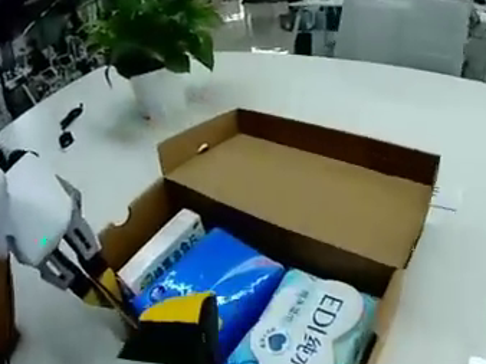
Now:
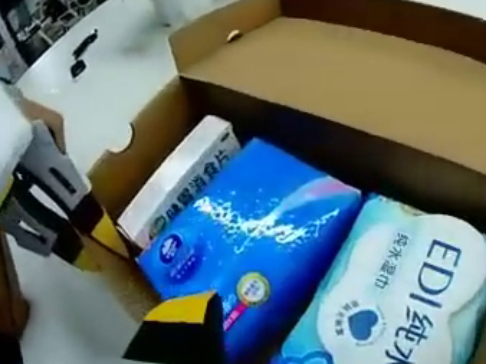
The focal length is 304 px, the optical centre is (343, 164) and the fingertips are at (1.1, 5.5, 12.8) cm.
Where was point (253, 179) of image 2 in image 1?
[214, 254]
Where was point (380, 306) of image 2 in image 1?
[288, 332]
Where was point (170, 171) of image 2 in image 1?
[157, 245]
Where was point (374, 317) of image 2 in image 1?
[284, 338]
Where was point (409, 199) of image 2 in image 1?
[313, 270]
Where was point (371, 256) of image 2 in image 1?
[284, 303]
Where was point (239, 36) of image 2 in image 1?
[207, 149]
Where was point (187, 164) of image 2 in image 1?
[169, 241]
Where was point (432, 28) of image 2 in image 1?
[346, 149]
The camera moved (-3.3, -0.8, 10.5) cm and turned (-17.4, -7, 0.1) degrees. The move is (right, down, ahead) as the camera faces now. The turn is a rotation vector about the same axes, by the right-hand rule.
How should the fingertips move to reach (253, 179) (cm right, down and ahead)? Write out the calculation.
Match in image 1: (214, 254)
Lens distortion: too large to triangulate
Depth ≈ 19.7 cm
Right of the camera ≈ -6.0 cm
Down from the camera ≈ 1.0 cm
Offset = (right, down, depth) − fingertips = (-6.0, 1.0, 19.7) − (1.1, 5.5, 12.8) = (-7.1, -4.5, 6.9) cm
Is that point where the fingertips would close? no
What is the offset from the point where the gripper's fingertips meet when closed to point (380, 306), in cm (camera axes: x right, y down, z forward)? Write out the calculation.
Match in image 1: (288, 332)
Lens distortion: too large to triangulate
Depth ≈ 13.7 cm
Right of the camera ≈ 1.8 cm
Down from the camera ≈ 7.0 cm
Offset = (right, down, depth) − fingertips = (1.8, 7.0, 13.7) − (1.1, 5.5, 12.8) = (0.7, 1.5, 0.9) cm
Is that point where the fingertips would close? maybe
